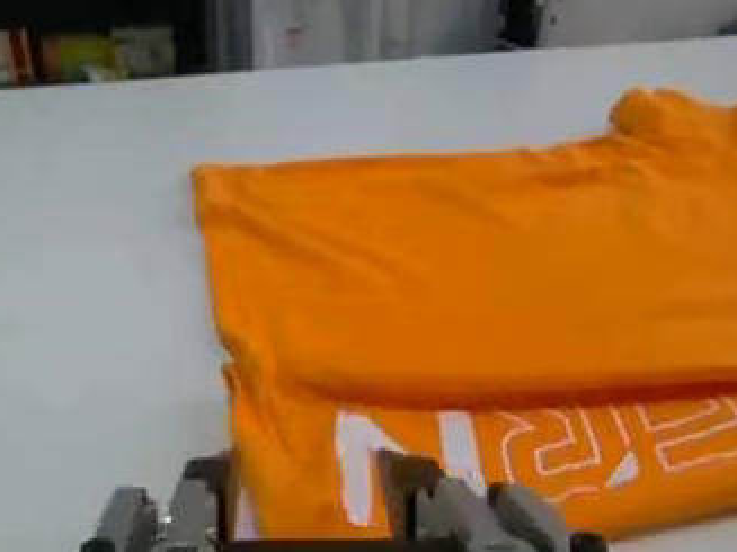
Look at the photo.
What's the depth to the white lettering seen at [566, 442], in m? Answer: 0.31
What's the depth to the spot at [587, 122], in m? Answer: 0.62
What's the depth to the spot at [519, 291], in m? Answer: 0.40
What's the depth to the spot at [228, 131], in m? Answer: 0.58
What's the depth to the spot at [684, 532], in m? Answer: 0.28
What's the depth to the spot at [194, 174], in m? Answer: 0.49
